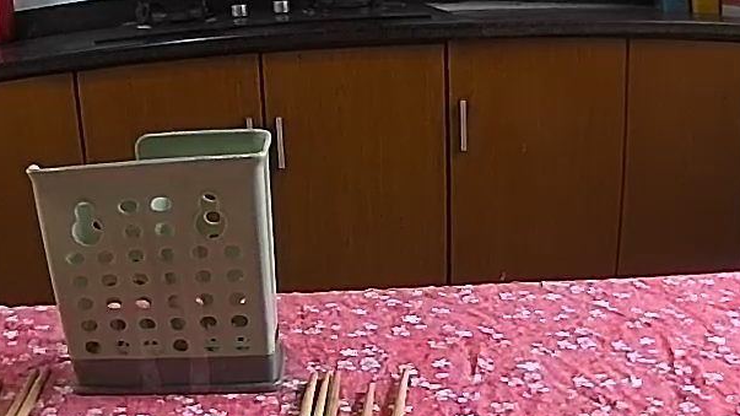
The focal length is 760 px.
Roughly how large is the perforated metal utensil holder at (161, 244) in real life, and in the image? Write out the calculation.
Actual span ~ 15.6 cm
Edge pixels: (147, 135), (162, 391)
Span in the image = sqrt((162 - 147)**2 + (391 - 135)**2) = 256 px
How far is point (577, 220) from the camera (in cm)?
165.8
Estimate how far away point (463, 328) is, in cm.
51.3
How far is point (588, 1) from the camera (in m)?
2.013
